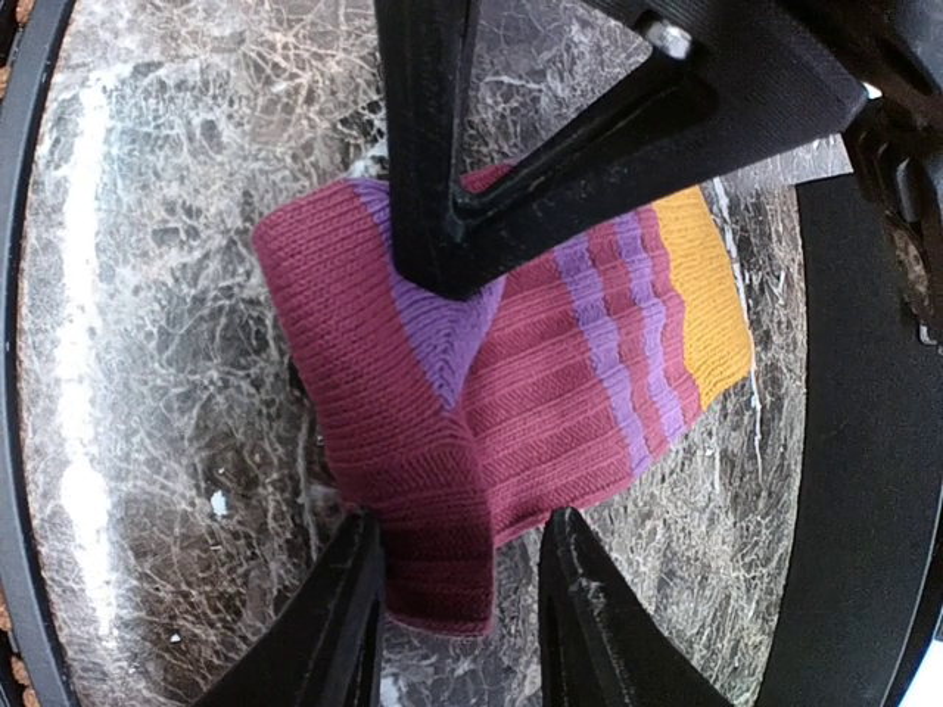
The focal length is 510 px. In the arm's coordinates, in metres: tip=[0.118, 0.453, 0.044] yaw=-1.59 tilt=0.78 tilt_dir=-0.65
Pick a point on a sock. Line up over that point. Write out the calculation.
Sock: at (444, 382)
Going straight down, the gripper lands at: (444, 523)
Gap right in the picture ≈ 0.003 m
Gap up in the picture ≈ 0.025 m
Picture right, in the arm's axes = (cos(yaw), sin(yaw)) = (cos(-1.59), sin(-1.59)) = (-0.019, -1.000)
Picture up, in the arm's axes = (-sin(yaw), cos(yaw)) = (1.000, -0.019)
Move = gap right · picture right + gap up · picture up = 0.003 · (-0.019, -1.000) + 0.025 · (1.000, -0.019) = (0.025, -0.003) m
New position = tip + move = (0.118, 0.453) + (0.025, -0.003) = (0.143, 0.450) m
Length of the move = √(0.025² + (-0.003)²) = 0.025 m
Lined up before the move (within 0.02 m)? 0.025 ≥ 0.02, so no
